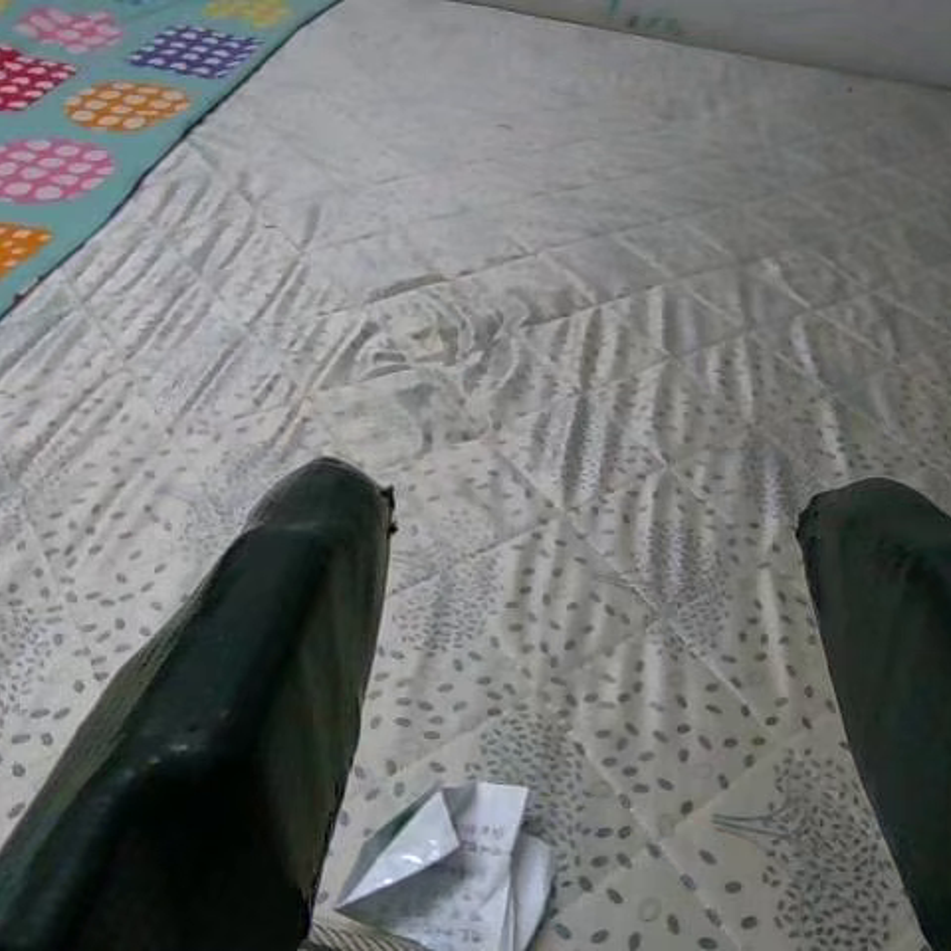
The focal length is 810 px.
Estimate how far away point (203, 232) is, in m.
0.747
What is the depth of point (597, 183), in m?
0.899
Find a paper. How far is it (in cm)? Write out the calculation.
Position in the image: (452, 876)
Opposite edges: (355, 866), (551, 866)
Span in the image = 551 - 355 = 196 px
Physical span ≈ 9.2 cm
Distance = focal length × physical span / span in the image = 810 × 9.2 / 196 = 38.0 cm
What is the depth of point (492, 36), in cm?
117.8
